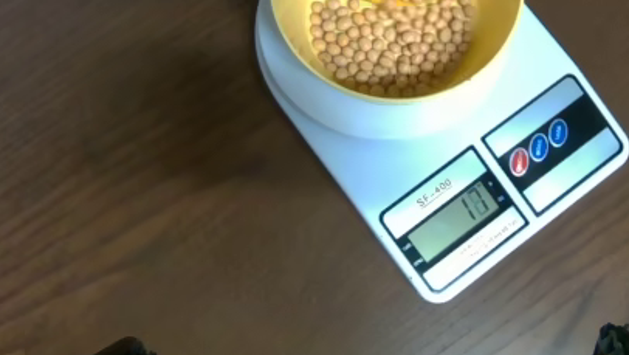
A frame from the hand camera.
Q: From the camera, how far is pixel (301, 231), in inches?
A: 11.9 inches, roughly.
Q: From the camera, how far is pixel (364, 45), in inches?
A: 10.4 inches, roughly.
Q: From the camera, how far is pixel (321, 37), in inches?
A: 10.7 inches, roughly.
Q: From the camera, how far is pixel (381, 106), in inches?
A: 8.9 inches, roughly.
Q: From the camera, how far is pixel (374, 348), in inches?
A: 11.2 inches, roughly.
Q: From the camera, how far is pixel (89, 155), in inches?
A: 12.7 inches, roughly.
